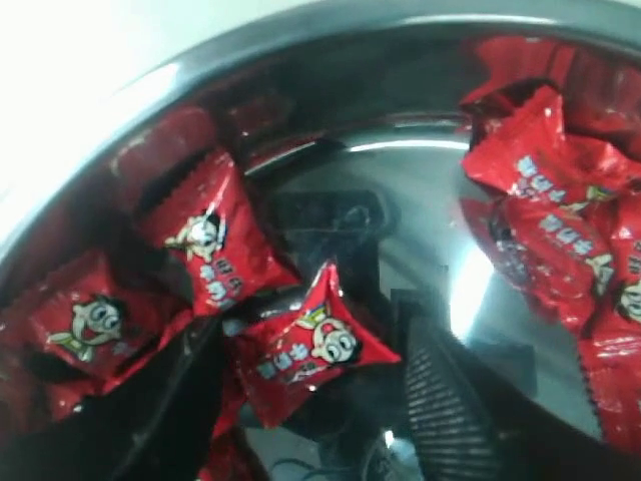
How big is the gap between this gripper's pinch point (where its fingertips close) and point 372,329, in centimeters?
1.5

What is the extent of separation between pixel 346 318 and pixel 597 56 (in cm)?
7.6

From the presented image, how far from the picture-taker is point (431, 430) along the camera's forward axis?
0.099 m

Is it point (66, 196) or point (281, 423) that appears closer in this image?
point (66, 196)

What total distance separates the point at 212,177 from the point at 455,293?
7.0cm

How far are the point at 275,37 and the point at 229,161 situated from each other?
1.34 inches

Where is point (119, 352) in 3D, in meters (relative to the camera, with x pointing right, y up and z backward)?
(-0.047, -0.031, -0.116)

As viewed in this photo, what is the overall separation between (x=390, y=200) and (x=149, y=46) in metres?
0.079

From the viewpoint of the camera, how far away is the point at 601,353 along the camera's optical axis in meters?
0.124

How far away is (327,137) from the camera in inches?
5.08

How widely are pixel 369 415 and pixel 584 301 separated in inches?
2.41

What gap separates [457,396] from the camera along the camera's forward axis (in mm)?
86

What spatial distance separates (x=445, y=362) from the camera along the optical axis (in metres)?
0.094

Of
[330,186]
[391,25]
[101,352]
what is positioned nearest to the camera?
[391,25]

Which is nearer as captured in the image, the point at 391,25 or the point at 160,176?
the point at 391,25

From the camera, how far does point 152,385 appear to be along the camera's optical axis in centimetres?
8.3

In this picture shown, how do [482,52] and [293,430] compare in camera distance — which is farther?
[293,430]

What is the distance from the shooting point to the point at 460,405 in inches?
3.32

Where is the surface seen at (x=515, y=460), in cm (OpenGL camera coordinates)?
(2.5, -3.1, -6.4)

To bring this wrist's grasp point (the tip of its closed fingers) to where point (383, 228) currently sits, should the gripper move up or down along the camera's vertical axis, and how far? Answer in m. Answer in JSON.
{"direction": "up", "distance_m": 0.029}

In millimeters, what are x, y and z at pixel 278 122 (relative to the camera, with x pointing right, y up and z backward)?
(-10, 23, -118)

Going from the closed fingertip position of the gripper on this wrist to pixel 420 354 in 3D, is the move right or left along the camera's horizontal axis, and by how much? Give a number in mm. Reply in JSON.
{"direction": "right", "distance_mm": 22}

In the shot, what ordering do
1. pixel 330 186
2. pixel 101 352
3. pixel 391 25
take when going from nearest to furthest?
1. pixel 391 25
2. pixel 101 352
3. pixel 330 186

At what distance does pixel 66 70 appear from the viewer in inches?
5.47

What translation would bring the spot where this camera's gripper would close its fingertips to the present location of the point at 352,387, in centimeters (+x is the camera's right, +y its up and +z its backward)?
(0.9, -1.3, -1.3)

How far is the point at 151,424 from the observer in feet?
0.234

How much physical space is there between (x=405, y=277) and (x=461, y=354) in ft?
0.124
